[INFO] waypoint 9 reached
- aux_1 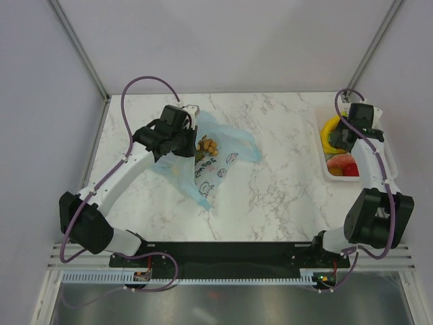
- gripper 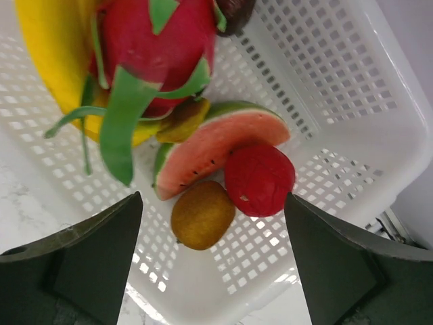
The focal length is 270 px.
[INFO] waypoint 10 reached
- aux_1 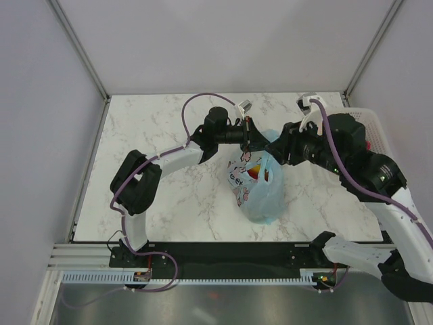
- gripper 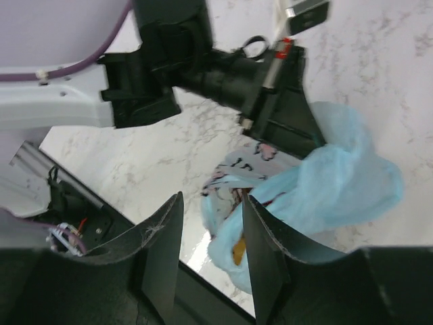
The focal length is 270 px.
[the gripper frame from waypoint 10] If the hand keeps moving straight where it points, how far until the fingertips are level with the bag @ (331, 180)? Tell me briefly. Around 4.5cm to go.
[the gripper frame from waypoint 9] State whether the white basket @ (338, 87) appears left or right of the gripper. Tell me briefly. Confirmed: right.
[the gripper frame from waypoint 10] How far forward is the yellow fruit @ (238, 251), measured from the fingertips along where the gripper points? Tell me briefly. That'd be 1.9cm.
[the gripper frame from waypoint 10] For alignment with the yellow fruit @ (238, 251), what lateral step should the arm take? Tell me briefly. About 2.4cm right.
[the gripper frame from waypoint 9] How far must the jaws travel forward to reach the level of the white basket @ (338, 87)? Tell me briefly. Roughly 13.4cm ahead of the tips.
